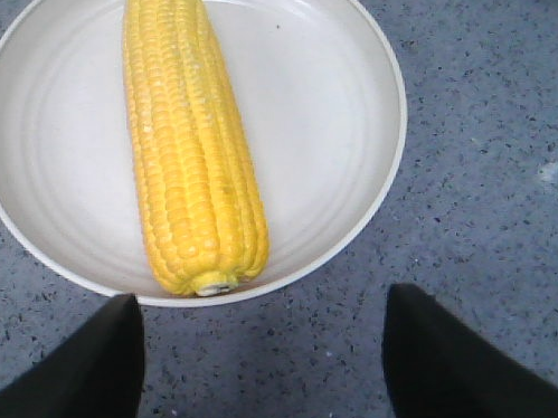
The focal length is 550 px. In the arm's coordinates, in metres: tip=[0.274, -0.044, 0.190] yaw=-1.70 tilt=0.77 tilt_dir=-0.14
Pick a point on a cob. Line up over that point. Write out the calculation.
Cob: pixel (204, 227)
Going straight down, the gripper lands at: (254, 364)
Gap right in the image ≈ -0.020 m
Gap up in the image ≈ 0.044 m
Image right, in the arm's axes = (cos(yaw), sin(yaw)) = (cos(-1.70), sin(-1.70)) = (-0.129, -0.992)
Image up, in the arm's axes = (-sin(yaw), cos(yaw)) = (0.992, -0.129)
Move = gap right · image right + gap up · image up = -0.020 · (-0.129, -0.992) + 0.044 · (0.992, -0.129) = (0.046, 0.014) m
Goal = tip + move = (0.274, -0.044) + (0.046, 0.014) = (0.320, -0.030) m
Length of the move = √(0.046² + 0.014²) = 0.048 m
Lined up before the move (within 0.02 m)? 0.048 ≥ 0.02, so no
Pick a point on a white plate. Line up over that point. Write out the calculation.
White plate: pixel (315, 75)
Going straight down, the gripper lands at: (254, 364)
Gap right in the image ≈ 0.031 m
Gap up in the image ≈ 0.142 m
Image right, in the arm's axes = (cos(yaw), sin(yaw)) = (cos(-1.70), sin(-1.70)) = (-0.129, -0.992)
Image up, in the arm's axes = (-sin(yaw), cos(yaw)) = (0.992, -0.129)
Move = gap right · image right + gap up · image up = 0.031 · (-0.129, -0.992) + 0.142 · (0.992, -0.129) = (0.137, -0.049) m
Goal = tip + move = (0.274, -0.044) + (0.137, -0.049) = (0.411, -0.093) m
Length of the move = √(0.137² + (-0.049)²) = 0.145 m
Lined up before the move (within 0.02 m)? 0.145 ≥ 0.02, so no
